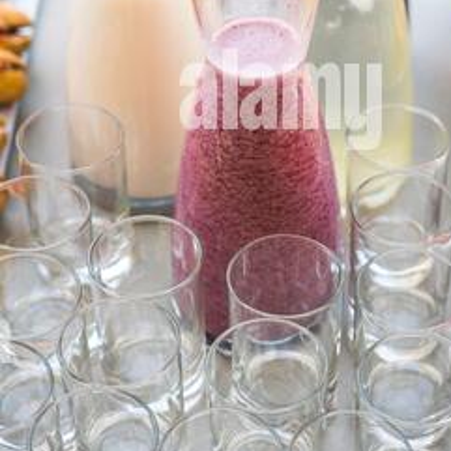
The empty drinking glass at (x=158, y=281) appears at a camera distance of 1.3 m.
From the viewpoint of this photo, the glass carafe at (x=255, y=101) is 1.2 m away.
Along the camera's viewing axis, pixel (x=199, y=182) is 1.2 m out.
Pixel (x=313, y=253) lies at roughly 1.2 m from the camera.
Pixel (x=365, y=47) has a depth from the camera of 1.3 m.
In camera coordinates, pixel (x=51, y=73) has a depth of 1.5 m.
